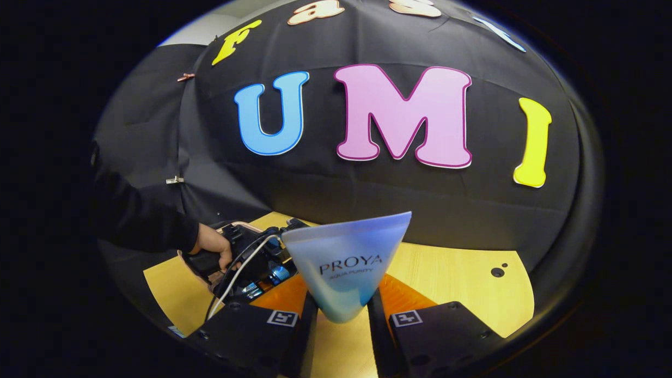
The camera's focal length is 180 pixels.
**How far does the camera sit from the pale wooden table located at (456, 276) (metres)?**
0.353

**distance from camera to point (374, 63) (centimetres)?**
34.7

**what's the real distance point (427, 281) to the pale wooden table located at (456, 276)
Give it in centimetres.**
9.9

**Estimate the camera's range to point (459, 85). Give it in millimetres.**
276

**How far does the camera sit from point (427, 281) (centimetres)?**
36.8

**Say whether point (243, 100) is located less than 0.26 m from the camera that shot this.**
no

